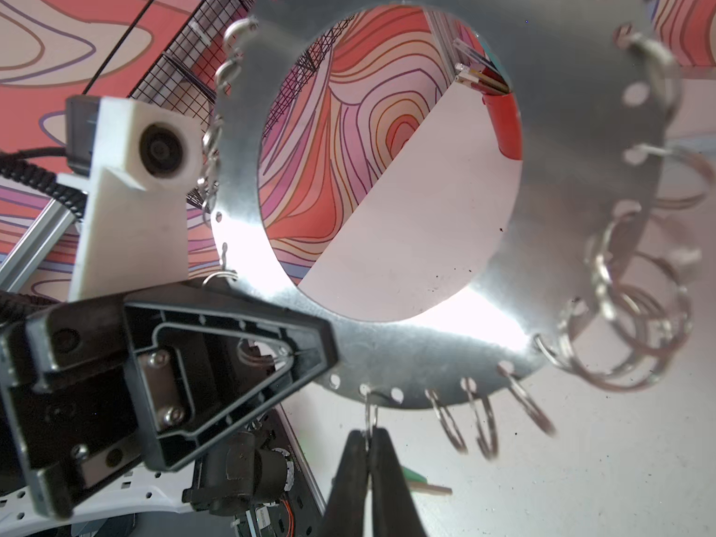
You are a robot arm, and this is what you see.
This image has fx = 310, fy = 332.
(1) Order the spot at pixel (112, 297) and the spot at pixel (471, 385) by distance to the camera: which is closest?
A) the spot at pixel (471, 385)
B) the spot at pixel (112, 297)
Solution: A
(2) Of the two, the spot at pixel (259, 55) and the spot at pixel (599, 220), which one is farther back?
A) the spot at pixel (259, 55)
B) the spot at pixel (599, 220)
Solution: A
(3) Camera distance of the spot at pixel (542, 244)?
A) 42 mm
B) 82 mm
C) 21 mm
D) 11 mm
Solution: B
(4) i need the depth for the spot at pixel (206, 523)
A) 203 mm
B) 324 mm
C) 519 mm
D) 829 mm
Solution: C
